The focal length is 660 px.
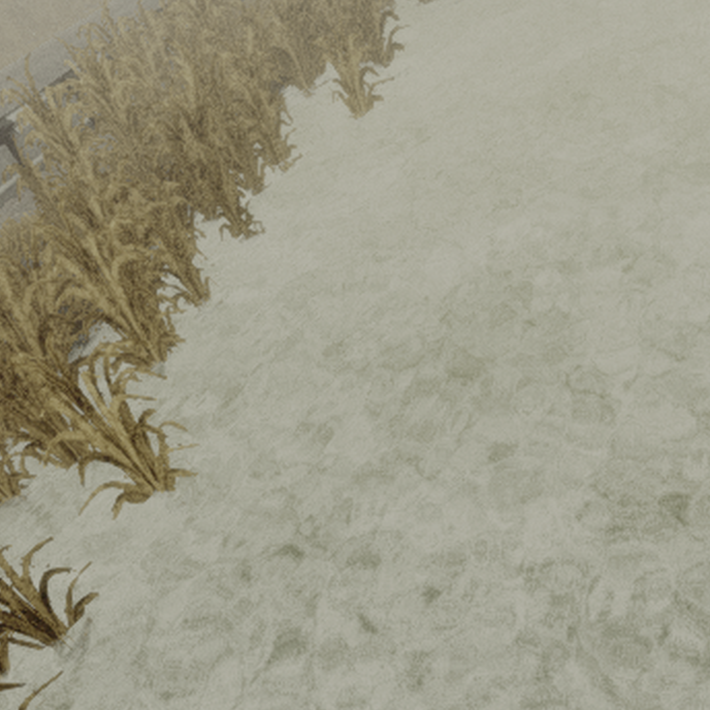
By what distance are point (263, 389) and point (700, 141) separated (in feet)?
18.9

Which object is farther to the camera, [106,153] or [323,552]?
[106,153]

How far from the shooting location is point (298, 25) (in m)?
11.7

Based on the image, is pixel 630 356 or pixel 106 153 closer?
pixel 630 356

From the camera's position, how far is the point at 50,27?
25.6 meters

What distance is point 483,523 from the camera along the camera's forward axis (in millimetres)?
4529

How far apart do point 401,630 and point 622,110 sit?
7.54 meters

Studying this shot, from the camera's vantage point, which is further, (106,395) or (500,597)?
(106,395)

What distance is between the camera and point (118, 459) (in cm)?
509

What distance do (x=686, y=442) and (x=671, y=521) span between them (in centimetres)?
70

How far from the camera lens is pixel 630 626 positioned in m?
3.64

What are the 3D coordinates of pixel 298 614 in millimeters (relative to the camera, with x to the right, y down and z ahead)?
(-369, 1783, 4467)

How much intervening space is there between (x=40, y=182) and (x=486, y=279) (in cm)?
570

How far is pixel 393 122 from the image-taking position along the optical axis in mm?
10676

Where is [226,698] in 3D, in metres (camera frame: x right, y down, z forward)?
(-0.80, 2.20, 4.17)

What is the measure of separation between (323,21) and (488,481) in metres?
10.5

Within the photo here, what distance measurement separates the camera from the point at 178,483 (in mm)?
5544

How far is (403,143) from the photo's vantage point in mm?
9958

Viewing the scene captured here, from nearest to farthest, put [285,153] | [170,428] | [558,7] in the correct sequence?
[170,428] < [285,153] < [558,7]

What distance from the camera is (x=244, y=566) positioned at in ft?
16.2

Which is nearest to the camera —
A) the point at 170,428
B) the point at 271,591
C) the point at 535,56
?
the point at 271,591

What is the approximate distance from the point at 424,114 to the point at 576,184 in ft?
12.2

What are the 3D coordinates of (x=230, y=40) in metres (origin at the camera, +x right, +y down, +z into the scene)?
(-2.19, -5.72, 12.98)
